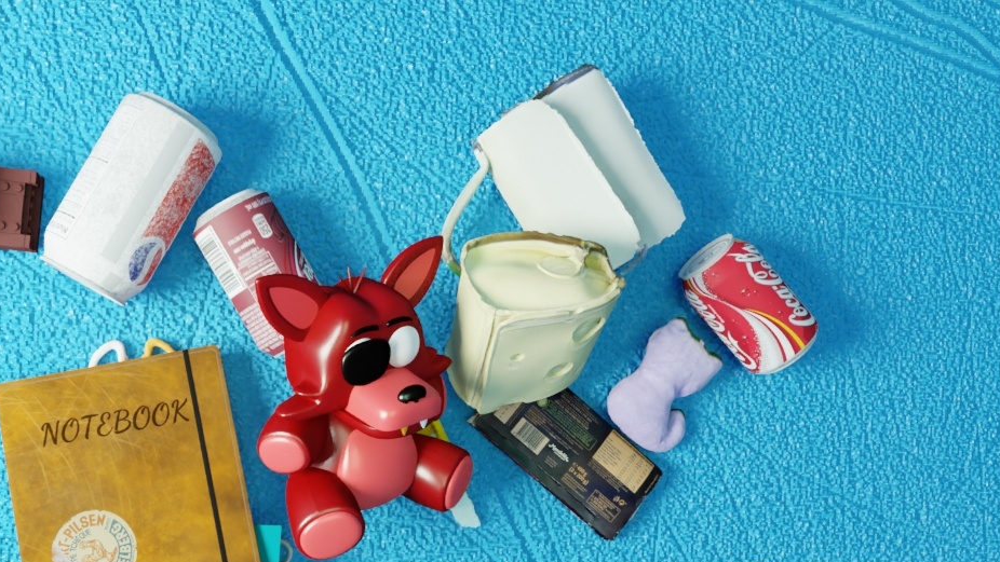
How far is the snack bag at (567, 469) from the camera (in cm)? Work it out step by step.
Opposite edges: (475, 413), (617, 535)
Physical span ≈ 14.9 cm
Span in pixels = √((617 − 475)² + (535 − 413)²) = 187 px
Focal length ≈ 990 px
Depth = focal length × physical span ÷ span in pixels = 990 × 14.9 ÷ 187 = 78.9 cm
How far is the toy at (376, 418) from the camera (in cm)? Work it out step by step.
Opposite edges: (439, 237), (311, 558)
Physical span ≈ 24.0 cm
Span in pixels = √((439 − 311)² + (558 − 237)²) = 346 px
Depth = focal length × physical span ÷ span in pixels = 990 × 24.0 ÷ 346 = 68.7 cm
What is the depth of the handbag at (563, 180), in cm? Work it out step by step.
Opposite edges: (446, 218), (684, 218)
Physical span ≈ 18.1 cm
Span in pixels = 684 − 446 = 238 px
Depth = focal length × physical span ÷ span in pixels = 990 × 18.1 ÷ 238 = 75.3 cm
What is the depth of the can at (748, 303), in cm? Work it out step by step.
Opposite edges: (700, 249), (796, 361)
Physical span ≈ 11.7 cm
Span in pixels = √((796 − 700)² + (361 − 249)²) = 148 px
Depth = focal length × physical span ÷ span in pixels = 990 × 11.7 ÷ 148 = 78.3 cm
